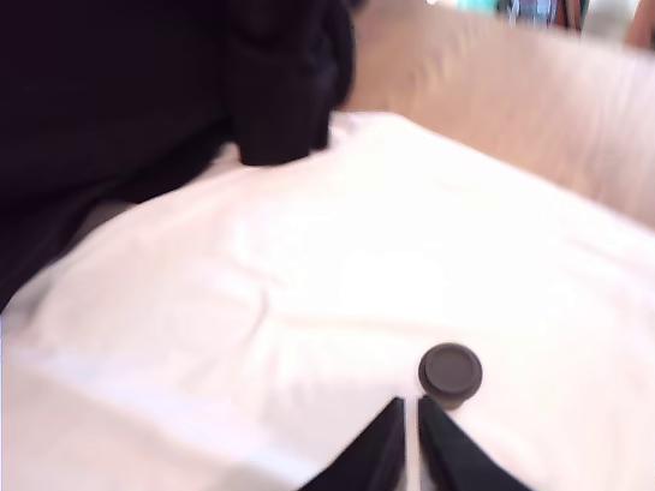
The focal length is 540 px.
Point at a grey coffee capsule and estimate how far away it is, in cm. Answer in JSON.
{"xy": [452, 372], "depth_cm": 31.6}
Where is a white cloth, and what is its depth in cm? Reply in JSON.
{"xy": [299, 300], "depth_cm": 36.5}
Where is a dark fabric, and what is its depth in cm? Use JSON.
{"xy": [134, 97], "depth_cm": 33.3}
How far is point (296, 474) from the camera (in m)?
0.312
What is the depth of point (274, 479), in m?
0.311
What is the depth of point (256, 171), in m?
0.418
